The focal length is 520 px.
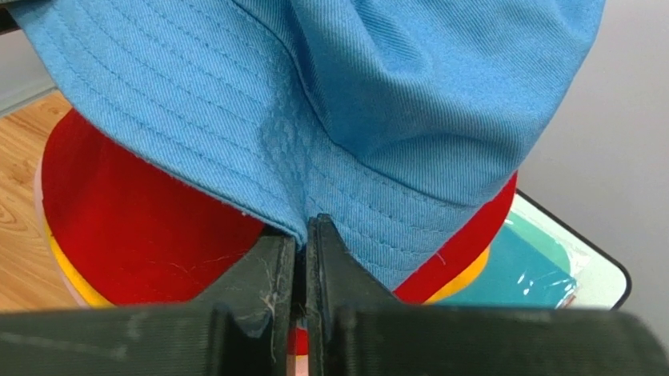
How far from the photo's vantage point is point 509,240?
56.0 cm

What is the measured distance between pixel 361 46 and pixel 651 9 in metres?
0.517

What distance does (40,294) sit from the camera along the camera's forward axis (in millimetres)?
536

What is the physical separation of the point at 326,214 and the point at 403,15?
64 millimetres

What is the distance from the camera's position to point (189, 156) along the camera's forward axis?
0.424 ft

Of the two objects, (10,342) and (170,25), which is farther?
(170,25)

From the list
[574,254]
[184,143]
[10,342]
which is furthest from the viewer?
[574,254]

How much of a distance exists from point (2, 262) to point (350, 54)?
1.827ft

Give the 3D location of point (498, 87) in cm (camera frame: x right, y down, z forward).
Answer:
(5.0, -3.1, 15.9)

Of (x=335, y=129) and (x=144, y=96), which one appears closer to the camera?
(x=144, y=96)

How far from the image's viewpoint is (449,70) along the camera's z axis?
154 mm

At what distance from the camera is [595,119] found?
604 mm

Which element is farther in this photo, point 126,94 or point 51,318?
point 126,94

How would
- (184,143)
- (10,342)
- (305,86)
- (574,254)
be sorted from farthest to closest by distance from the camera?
(574,254) → (305,86) → (184,143) → (10,342)

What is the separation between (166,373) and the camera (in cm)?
3.2

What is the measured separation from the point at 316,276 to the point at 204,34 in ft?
0.267

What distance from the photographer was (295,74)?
0.153 m

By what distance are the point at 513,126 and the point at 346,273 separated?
83mm

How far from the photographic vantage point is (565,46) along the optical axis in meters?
0.164

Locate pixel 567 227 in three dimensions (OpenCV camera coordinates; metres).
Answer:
(0.255, 0.043, 0.581)

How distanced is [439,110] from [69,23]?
0.109 m

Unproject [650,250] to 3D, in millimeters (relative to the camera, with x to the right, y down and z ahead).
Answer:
(389, 77, 657)

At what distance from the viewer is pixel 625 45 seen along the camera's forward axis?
554mm
